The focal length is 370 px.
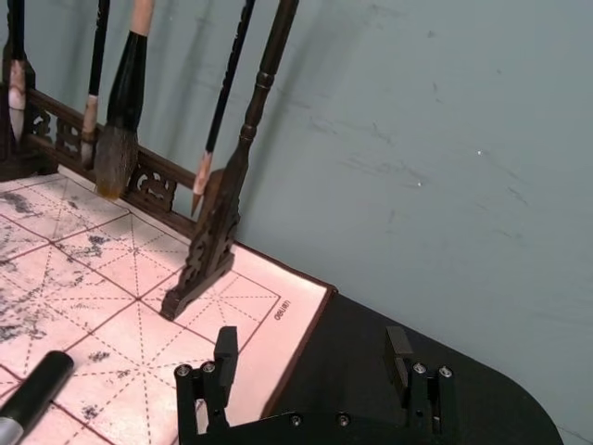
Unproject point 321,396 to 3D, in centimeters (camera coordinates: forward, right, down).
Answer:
(28.7, 2.1, 13.7)

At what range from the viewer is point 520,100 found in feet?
1.072

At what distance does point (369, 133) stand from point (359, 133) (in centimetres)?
1.0

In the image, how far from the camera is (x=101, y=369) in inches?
9.77

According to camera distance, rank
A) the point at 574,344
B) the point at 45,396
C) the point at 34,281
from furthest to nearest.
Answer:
the point at 574,344, the point at 34,281, the point at 45,396

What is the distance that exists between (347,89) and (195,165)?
0.654 ft

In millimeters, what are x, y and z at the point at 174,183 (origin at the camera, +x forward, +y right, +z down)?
(321, -105, -35)

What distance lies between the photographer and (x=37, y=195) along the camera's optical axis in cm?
38.5

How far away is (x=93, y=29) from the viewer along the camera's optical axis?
42.0 cm

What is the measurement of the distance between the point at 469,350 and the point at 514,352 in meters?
0.046

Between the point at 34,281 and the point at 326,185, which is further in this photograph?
the point at 326,185

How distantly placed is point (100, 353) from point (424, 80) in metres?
0.358

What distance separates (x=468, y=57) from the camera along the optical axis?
1.079 ft

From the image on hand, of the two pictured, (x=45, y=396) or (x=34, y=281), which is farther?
(x=34, y=281)

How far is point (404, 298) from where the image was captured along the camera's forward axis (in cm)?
41.3

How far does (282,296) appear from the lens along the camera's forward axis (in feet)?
1.259

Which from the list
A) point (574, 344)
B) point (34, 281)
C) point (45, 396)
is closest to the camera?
point (45, 396)

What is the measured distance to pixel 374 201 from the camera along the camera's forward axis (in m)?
0.391

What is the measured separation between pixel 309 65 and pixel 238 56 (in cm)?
13.3

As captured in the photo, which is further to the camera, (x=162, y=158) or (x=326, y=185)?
(x=326, y=185)

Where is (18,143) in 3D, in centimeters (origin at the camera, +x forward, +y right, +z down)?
(35.7, -27.2, -7.9)

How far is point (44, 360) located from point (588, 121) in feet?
1.505

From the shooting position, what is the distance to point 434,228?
0.382 m
